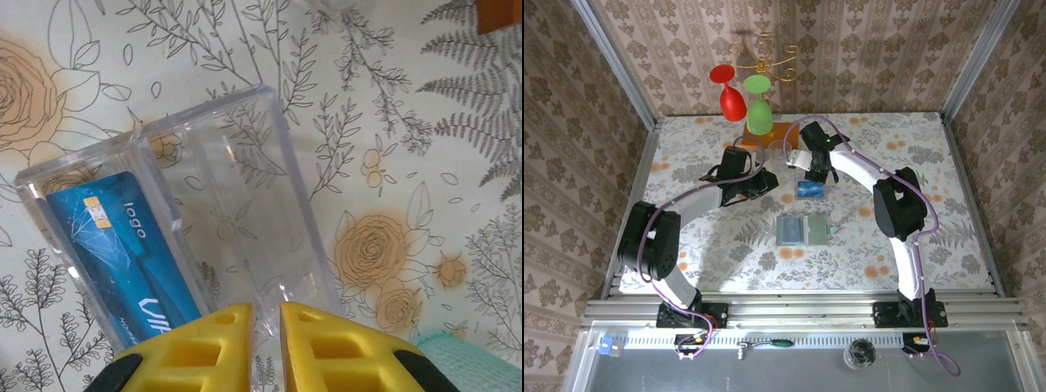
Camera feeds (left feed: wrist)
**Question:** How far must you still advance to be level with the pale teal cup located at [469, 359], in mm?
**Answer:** 37

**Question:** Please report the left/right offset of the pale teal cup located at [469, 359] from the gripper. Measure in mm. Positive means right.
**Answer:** 102

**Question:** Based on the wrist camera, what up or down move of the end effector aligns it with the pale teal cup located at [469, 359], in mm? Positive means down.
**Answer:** 68

